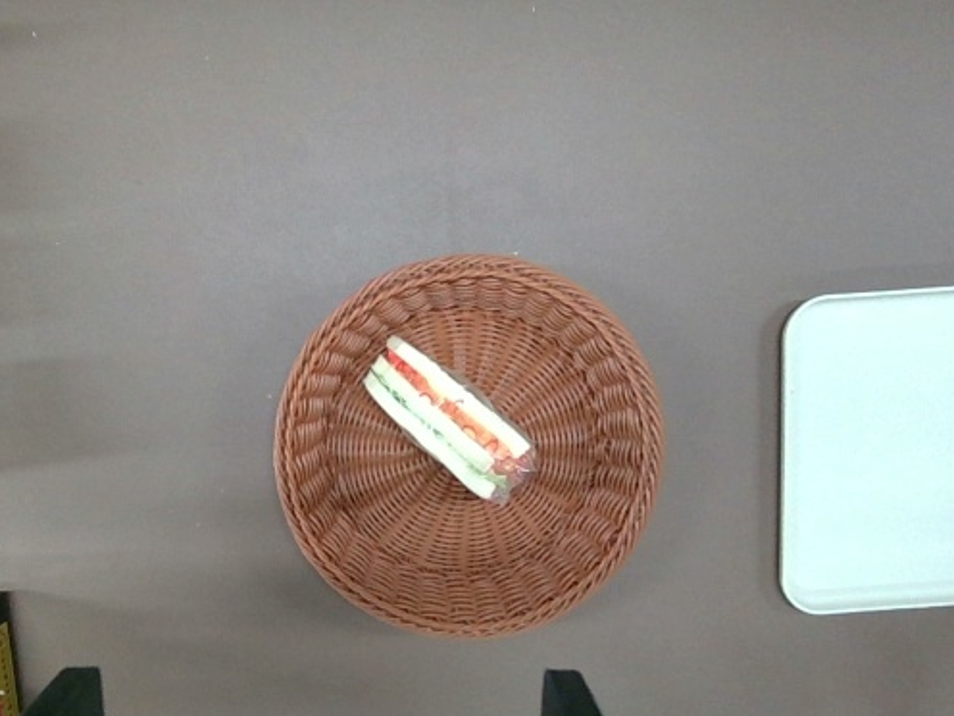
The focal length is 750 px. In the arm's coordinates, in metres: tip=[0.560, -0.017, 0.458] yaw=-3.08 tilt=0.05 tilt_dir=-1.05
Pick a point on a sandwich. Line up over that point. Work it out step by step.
Sandwich: pixel (451, 420)
Spot straight below the gripper: (379, 440)
Error right in the image ~ 0.053 m
Error up in the image ~ 0.023 m
Image right, in the arm's axes = (cos(yaw), sin(yaw)) = (cos(-3.08), sin(-3.08)) = (-0.998, -0.062)
Image up, in the arm's axes = (-sin(yaw), cos(yaw)) = (0.062, -0.998)
Move = error right * image right + error up * image up = 0.053 * (-0.998, -0.062) + 0.023 * (0.062, -0.998) = (-0.051, -0.026) m
New position = tip + move = (0.560, -0.017) + (-0.051, -0.026) = (0.509, -0.043) m
Length of the move = sqrt((-0.051)**2 + (-0.026)**2) = 0.057 m
Lined up already (within 0.02 m)? 0.057 >= 0.02, so no
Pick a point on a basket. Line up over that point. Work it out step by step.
Basket: pixel (341, 528)
Spot straight below the gripper: (379, 440)
Error right in the image ~ -0.031 m
Error up in the image ~ -0.070 m
Image right, in the arm's axes = (cos(yaw), sin(yaw)) = (cos(-3.08), sin(-3.08)) = (-0.998, -0.062)
Image up, in the arm's axes = (-sin(yaw), cos(yaw)) = (0.062, -0.998)
Move = error right * image right + error up * image up = -0.031 * (-0.998, -0.062) + (-0.070) * (0.062, -0.998) = (0.027, 0.072) m
New position = tip + move = (0.560, -0.017) + (0.027, 0.072) = (0.587, 0.055) m
Length of the move = sqrt(0.027**2 + 0.072**2) = 0.077 m
Lined up already (within 0.02 m)? 0.077 >= 0.02, so no
